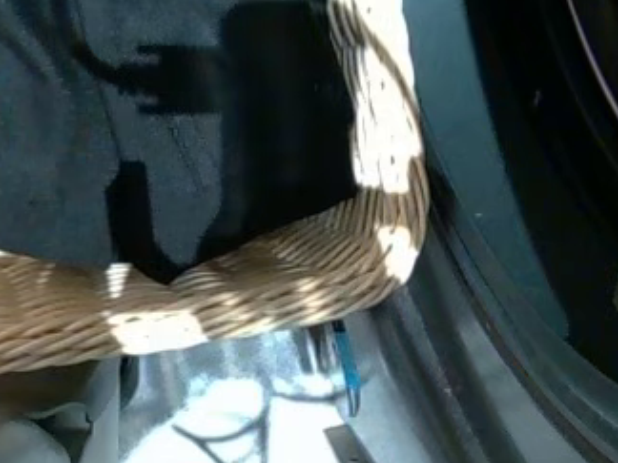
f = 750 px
[INFO] the surface at column 472, row 315 depth (metres): 0.263
[INFO] the surface at column 428, row 315 behind the surface at column 4, row 368 (depth) (metres): 0.061
[INFO] Euclidean distance the surface at column 4, row 368 to the surface at column 498, row 364 (metres): 0.159
[INFO] range to the surface at column 73, row 355 (metres): 0.240
[INFO] distance from camera to the surface at column 498, row 364 (metres): 0.248
